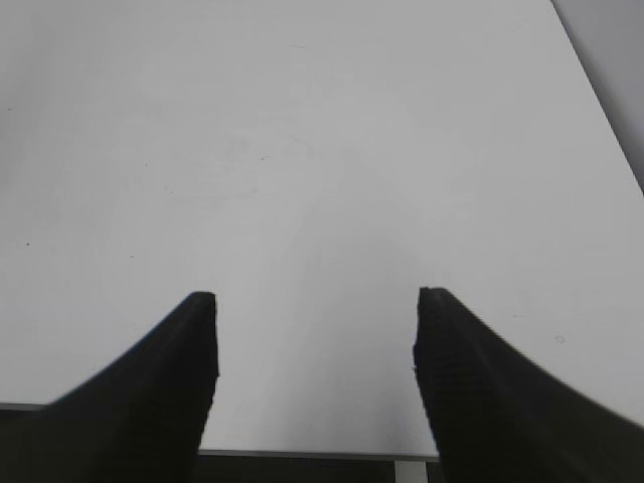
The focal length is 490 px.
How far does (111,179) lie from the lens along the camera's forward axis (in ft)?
1.391

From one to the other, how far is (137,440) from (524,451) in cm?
5.3

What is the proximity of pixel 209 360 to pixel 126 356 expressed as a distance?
2.6 centimetres

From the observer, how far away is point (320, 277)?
0.377 metres

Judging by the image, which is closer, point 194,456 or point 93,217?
point 194,456

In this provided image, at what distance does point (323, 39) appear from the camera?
54.9 cm

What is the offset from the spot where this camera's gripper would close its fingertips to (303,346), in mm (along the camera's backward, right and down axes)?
(-223, -13, 61)

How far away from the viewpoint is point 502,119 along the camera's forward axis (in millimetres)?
485

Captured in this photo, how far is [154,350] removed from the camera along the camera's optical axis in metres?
0.089

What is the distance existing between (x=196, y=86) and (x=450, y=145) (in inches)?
10.10

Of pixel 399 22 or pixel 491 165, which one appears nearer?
pixel 491 165

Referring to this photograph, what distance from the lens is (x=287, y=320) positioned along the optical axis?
1.164 ft

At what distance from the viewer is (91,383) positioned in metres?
0.080

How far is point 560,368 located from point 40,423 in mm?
344

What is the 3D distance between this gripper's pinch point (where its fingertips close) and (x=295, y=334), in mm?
235

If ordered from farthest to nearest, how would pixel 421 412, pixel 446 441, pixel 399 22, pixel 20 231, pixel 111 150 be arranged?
pixel 399 22 → pixel 111 150 → pixel 20 231 → pixel 421 412 → pixel 446 441

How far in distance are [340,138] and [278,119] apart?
64mm

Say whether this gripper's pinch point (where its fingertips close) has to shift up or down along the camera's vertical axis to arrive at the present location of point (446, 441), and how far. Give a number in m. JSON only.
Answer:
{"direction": "down", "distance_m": 0.019}

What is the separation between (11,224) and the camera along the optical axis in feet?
1.281

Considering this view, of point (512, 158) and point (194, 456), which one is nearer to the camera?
point (194, 456)

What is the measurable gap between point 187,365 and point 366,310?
0.274m

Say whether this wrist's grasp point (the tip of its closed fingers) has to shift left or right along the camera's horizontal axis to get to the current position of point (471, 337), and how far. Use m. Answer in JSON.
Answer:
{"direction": "right", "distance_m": 0.029}

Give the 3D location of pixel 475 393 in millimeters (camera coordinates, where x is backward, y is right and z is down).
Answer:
(-84, 26, 29)

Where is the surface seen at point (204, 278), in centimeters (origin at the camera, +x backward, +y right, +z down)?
(-37.3, -9.0, 4.2)

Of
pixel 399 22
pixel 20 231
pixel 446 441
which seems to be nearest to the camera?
pixel 446 441

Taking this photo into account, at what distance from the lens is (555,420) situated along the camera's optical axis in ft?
0.225

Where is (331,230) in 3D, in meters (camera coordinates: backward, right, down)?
(-0.402, 0.006, 0.007)
